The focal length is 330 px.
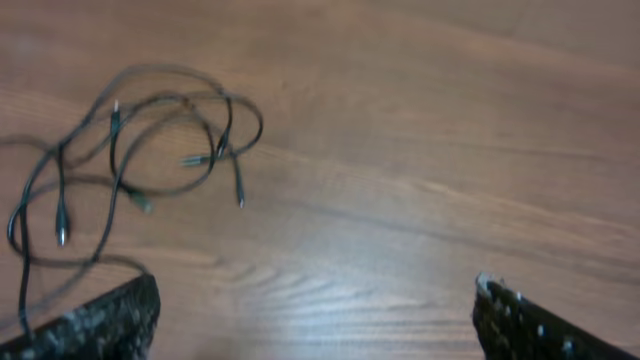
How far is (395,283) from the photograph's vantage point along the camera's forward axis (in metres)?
0.393

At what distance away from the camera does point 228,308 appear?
0.357 metres

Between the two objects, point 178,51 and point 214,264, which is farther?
point 178,51

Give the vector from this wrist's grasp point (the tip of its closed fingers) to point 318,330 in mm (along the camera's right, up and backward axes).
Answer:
(-2, -132, -263)

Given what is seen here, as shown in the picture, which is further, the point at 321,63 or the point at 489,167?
the point at 321,63

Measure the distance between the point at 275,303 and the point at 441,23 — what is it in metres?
0.591

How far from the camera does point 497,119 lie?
1.754ft

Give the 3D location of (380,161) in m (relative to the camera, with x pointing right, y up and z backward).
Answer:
(0.085, 0.028, -0.468)

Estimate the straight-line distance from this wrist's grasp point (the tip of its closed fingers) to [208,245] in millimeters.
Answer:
320

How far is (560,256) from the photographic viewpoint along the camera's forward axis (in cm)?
43.7

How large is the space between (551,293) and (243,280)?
388 mm

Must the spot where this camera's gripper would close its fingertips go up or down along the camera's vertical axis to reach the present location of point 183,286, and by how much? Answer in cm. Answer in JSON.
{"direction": "down", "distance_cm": 8.4}

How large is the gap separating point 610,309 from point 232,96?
23.08 inches

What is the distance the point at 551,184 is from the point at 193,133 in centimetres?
53.3

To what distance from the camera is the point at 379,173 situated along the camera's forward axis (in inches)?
18.06

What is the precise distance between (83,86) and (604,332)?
30.14 inches

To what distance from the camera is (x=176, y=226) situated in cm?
38.9

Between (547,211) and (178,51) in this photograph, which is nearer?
(547,211)

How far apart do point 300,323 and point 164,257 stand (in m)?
0.173

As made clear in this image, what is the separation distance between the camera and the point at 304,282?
1.246 ft

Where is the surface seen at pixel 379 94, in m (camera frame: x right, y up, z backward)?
(0.094, 0.139, -0.525)

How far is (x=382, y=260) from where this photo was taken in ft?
1.324

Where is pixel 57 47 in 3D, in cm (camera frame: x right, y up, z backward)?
(-39.9, 20.2, -48.6)

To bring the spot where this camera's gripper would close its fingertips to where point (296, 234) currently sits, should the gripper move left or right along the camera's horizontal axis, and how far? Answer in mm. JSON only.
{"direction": "left", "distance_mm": 29}

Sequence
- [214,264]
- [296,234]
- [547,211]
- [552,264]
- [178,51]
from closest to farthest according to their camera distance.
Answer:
[214,264]
[296,234]
[552,264]
[547,211]
[178,51]

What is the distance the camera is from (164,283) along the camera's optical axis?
359 millimetres

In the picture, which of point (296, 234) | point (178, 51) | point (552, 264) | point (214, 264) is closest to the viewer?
point (214, 264)
